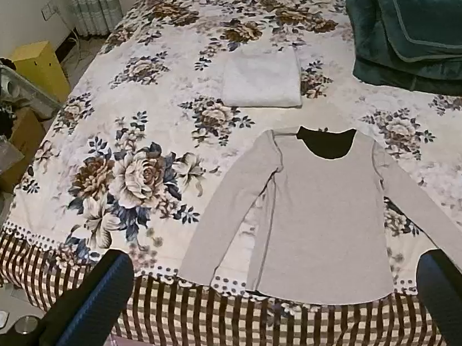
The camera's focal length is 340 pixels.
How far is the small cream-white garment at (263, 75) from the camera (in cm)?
107.7
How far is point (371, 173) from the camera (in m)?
0.94
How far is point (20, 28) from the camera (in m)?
1.61
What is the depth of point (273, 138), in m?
1.00
